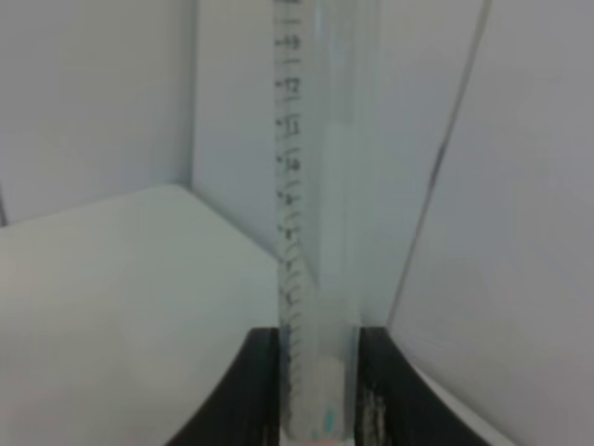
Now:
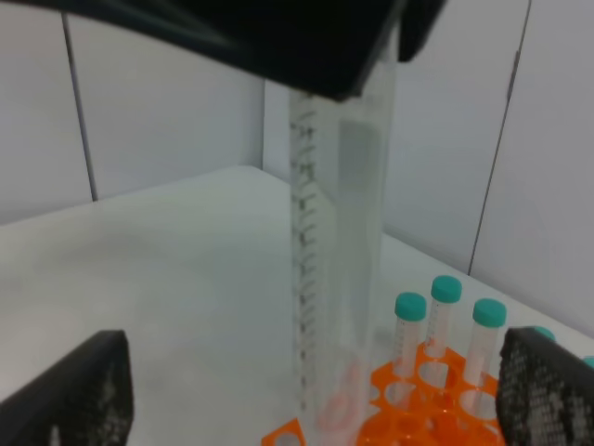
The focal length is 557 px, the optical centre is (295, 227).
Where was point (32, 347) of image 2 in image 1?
out of view
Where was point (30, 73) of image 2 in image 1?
out of view
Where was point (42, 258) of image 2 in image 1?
out of view
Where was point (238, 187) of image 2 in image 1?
[161, 210]
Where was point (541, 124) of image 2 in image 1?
[461, 215]
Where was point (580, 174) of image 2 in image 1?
[493, 271]
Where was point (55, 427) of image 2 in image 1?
on the gripper
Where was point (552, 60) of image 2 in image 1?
[478, 157]
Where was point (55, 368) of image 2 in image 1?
on the gripper
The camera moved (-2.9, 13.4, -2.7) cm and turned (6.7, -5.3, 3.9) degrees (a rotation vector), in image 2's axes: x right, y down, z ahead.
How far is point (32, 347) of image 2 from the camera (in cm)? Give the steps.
In image 1: out of view, so can't triangulate
Estimated depth ~ 47.7 cm
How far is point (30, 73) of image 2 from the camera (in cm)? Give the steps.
In image 1: out of view, so can't triangulate
Estimated depth ~ 62.0 cm
